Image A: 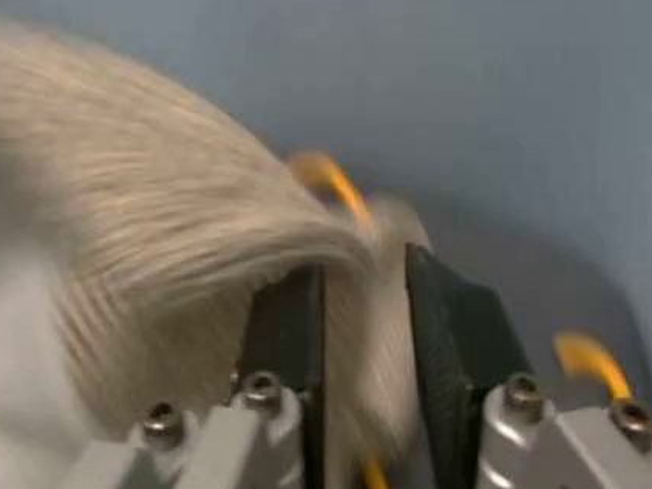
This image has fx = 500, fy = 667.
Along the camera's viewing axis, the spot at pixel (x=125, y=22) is 49.5 cm out.
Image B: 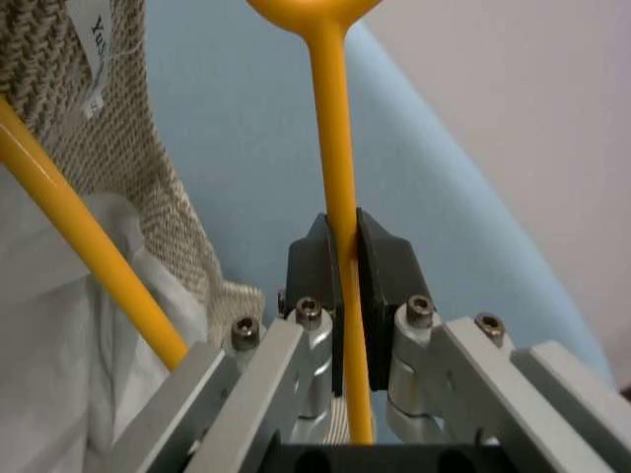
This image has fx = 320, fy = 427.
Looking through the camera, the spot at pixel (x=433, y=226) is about 47.7 cm away.
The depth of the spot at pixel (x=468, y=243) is 47.1 cm.
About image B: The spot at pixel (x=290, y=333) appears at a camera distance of 7.9 cm.
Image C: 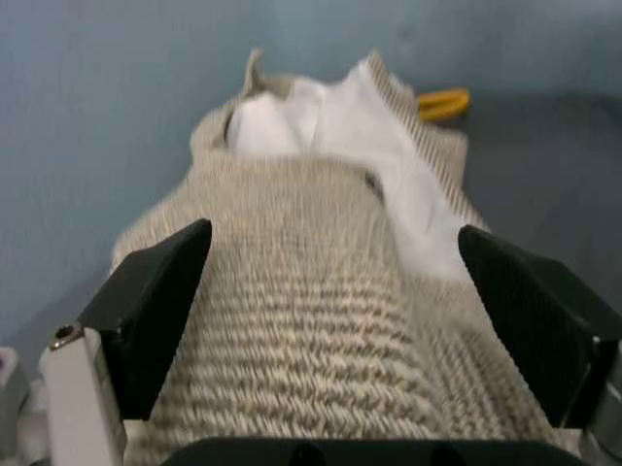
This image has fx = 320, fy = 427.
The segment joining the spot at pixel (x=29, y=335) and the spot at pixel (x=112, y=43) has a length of 35.3 cm.
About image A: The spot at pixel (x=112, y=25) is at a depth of 49.9 cm.
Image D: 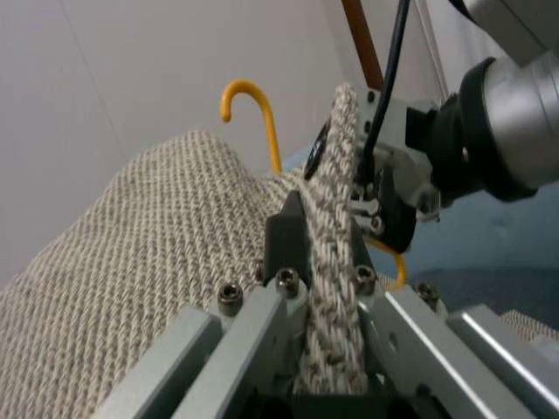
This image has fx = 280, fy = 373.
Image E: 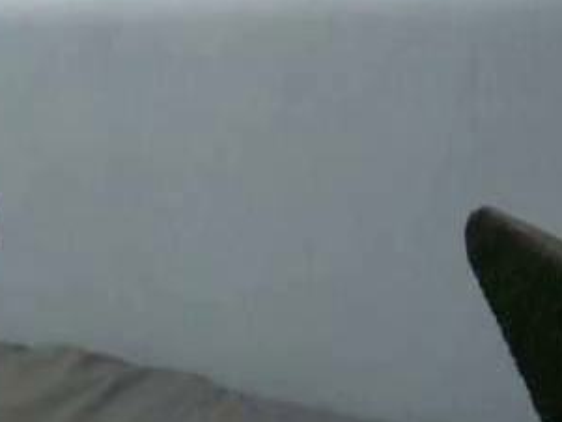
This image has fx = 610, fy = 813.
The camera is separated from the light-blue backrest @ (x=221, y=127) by 66.3 cm.
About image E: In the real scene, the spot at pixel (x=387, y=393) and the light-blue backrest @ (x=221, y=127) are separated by 28.9 cm, point to point.
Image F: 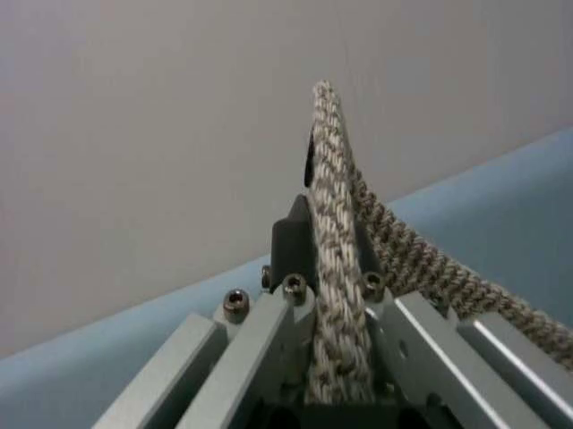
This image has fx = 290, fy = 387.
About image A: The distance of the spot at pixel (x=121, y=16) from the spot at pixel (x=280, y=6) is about 16.2 cm.
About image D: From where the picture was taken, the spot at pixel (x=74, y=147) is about 67.5 cm away.
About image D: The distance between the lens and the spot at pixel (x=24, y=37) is 63.5 cm.
